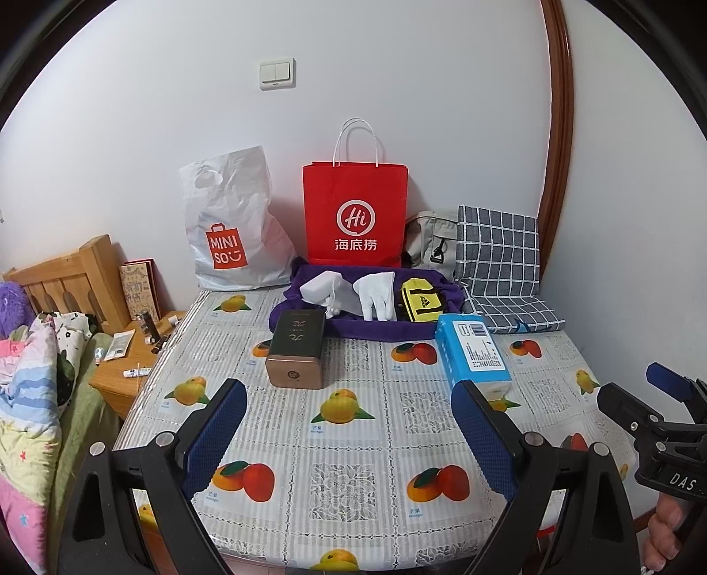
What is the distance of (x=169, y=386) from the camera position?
1.225ft

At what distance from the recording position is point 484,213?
1.803ft

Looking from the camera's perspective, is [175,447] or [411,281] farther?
[411,281]

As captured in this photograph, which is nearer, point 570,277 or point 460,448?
point 460,448

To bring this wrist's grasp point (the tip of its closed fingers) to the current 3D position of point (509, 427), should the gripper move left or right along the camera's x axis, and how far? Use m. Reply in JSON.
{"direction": "right", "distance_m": 0.055}

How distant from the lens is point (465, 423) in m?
0.098

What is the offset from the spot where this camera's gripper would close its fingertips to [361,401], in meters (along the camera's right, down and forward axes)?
(0.018, 0.104, 0.256)

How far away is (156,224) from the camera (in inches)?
26.25

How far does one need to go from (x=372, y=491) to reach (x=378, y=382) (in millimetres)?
178

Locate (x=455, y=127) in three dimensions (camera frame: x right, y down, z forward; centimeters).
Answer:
(27.8, -47.0, 55.7)

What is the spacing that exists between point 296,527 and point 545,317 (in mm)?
632

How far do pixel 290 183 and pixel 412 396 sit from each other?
0.575 meters

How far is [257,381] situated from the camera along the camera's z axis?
0.408m

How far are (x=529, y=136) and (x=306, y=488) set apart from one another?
964mm

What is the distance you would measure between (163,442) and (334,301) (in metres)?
0.481

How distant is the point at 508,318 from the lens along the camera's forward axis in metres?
0.513

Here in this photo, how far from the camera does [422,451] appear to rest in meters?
0.317

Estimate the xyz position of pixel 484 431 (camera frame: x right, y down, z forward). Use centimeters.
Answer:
(4.8, 4.4, 8.1)

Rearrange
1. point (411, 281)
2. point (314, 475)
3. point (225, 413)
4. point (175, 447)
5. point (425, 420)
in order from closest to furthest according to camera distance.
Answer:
point (175, 447)
point (225, 413)
point (314, 475)
point (425, 420)
point (411, 281)

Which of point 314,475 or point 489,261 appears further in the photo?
point 489,261

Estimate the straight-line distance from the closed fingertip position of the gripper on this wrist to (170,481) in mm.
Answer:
94

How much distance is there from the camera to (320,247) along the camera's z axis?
62.4 centimetres

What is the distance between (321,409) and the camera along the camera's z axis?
37.2cm

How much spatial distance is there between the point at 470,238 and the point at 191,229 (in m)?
0.630

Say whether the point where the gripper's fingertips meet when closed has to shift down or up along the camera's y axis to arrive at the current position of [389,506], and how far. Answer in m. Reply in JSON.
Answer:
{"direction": "down", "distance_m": 0.200}

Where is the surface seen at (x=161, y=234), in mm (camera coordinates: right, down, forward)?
(-594, -232, 686)

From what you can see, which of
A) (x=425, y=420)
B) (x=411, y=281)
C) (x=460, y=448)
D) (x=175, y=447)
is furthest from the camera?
(x=411, y=281)
